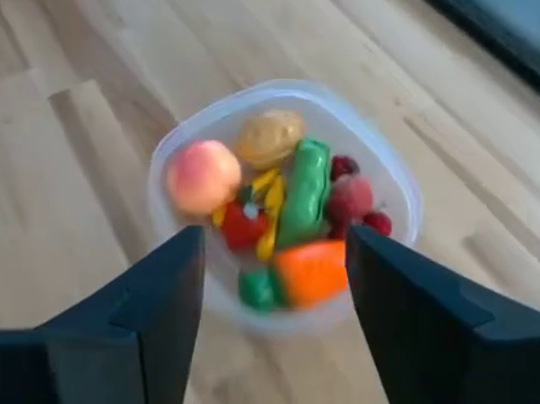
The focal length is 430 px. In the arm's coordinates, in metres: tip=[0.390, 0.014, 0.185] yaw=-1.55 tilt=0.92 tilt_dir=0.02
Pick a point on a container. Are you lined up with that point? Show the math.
Container: at (264, 88)
Going straight down, the gripper lands at: (252, 358)
Error right in the image ≈ 0.015 m
Error up in the image ≈ 0.239 m
Image right, in the arm's axes = (cos(yaw), sin(yaw)) = (cos(-1.55), sin(-1.55)) = (0.021, -1.000)
Image up, in the arm's axes = (-sin(yaw), cos(yaw)) = (1.000, 0.021)
Move = error right · image right + error up · image up = 0.015 · (0.021, -1.000) + 0.239 · (1.000, 0.021) = (0.239, -0.010) m
Goal = tip + move = (0.390, 0.014) + (0.239, -0.010) = (0.629, 0.004) m
Length of the move = √(0.239² + (-0.010)²) = 0.239 m
Lined up (within 0.02 m)? 0.239 ≥ 0.02, so no
